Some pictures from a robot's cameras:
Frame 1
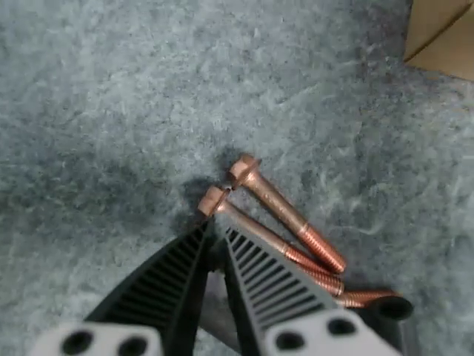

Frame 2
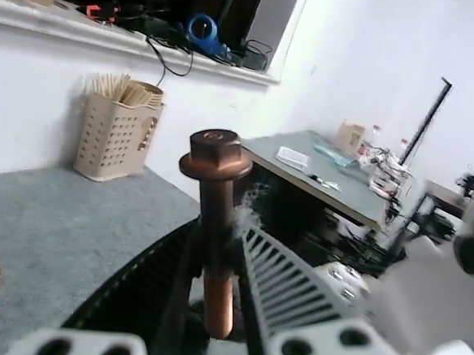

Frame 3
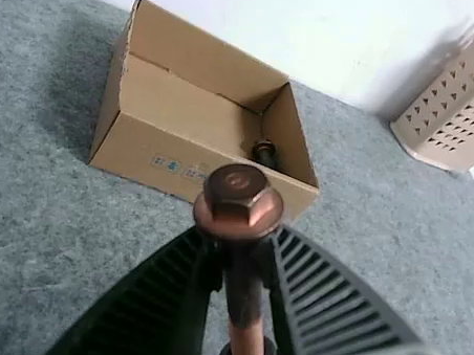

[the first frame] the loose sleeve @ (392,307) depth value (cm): 16.0
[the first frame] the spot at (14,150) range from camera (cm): 17.6
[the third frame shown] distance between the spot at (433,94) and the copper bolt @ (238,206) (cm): 60.4
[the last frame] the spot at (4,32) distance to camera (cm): 34.5
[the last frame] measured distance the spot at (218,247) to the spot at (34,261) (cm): 15.9
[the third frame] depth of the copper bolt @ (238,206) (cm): 10.9
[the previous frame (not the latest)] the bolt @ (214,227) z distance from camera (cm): 11.4
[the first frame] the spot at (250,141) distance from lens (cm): 18.0
